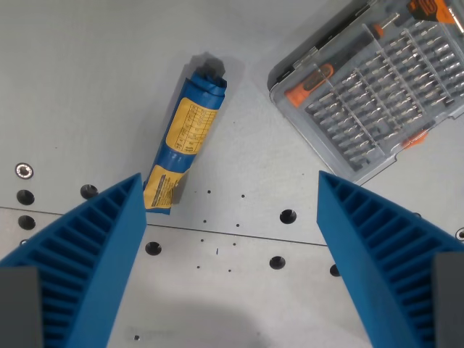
- Is the bag's width under 10 millimetres? Answer yes or no.
- No.
- What's the range from the camera to the bag? (Unit: millimetres)
- The bag lies at roughly 398 millimetres from the camera.
